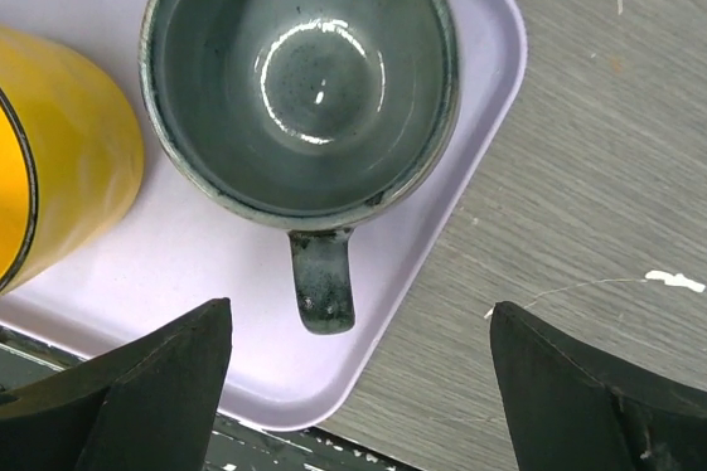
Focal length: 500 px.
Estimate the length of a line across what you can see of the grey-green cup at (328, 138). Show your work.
Actual span ≈ 7.3 cm
Edges: (160, 138), (448, 138)
Apparent span = 448 - 160 = 288 px
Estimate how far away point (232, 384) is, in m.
0.243
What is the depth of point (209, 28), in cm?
14.4
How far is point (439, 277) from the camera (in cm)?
23.3
